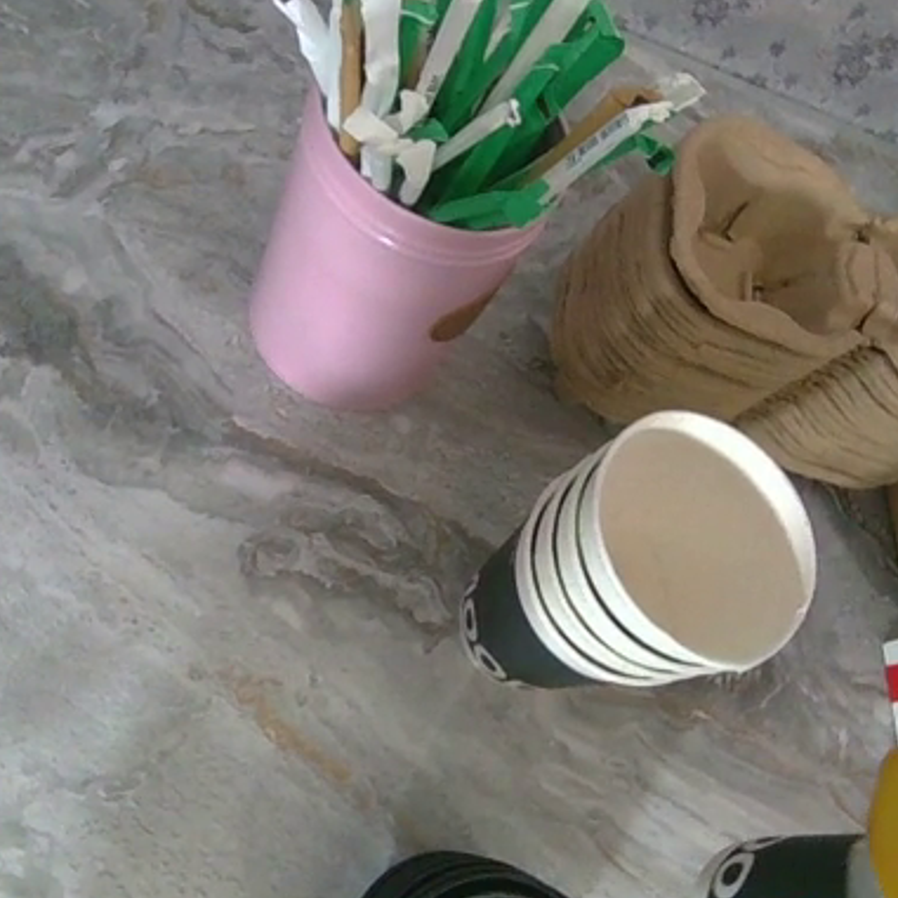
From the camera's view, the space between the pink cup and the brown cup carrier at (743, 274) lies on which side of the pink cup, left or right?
Right
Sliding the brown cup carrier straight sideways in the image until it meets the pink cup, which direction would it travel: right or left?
Left
